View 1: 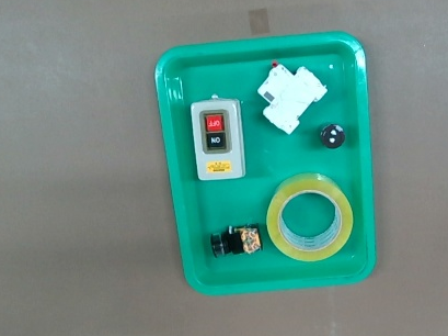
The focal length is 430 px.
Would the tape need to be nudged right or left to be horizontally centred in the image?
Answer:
left
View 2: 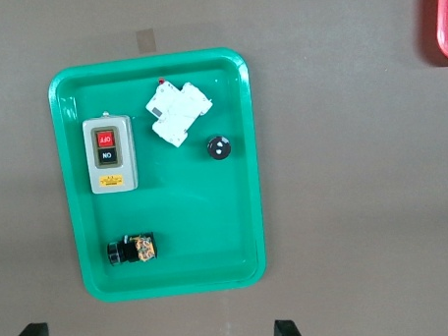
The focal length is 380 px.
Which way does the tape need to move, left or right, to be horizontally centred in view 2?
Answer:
right
